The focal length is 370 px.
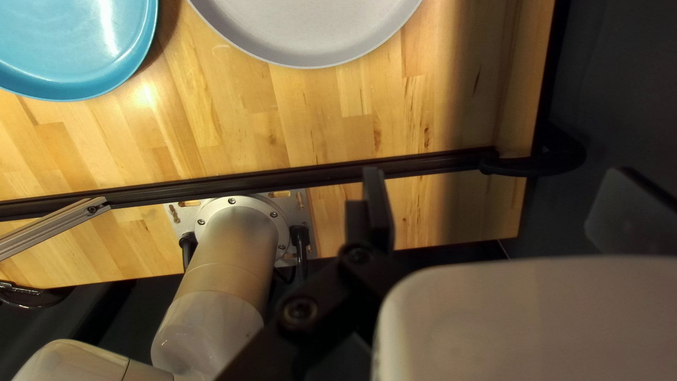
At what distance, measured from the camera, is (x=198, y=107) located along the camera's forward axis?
1.387ft

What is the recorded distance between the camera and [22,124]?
1.408 feet

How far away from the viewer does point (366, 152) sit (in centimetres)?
45.5

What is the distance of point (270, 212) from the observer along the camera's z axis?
0.483m

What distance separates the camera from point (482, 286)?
0.074 m

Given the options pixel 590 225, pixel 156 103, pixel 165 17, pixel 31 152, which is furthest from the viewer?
pixel 31 152

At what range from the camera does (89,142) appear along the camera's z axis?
443 mm

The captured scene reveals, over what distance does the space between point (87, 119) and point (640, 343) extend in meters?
0.507

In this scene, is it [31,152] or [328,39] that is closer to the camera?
[328,39]

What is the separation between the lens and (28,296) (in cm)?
55.9

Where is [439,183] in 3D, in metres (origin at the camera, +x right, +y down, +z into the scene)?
(0.134, -0.007, 0.480)

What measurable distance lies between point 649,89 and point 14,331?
1006 millimetres

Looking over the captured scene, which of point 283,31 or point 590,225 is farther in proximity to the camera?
point 283,31

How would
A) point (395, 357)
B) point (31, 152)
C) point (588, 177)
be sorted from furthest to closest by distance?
point (588, 177) → point (31, 152) → point (395, 357)

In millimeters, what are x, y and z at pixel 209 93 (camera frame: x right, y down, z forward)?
(-139, -106, 415)

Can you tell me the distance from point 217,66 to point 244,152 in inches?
4.07

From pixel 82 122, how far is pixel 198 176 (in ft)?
0.458

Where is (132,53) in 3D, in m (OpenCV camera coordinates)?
(-0.207, -0.138, 0.383)

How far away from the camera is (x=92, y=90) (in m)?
0.398

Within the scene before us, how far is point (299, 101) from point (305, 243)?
7.82 inches

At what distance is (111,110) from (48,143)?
3.73 inches

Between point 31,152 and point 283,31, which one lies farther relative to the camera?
point 31,152

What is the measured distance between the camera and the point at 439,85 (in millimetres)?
414
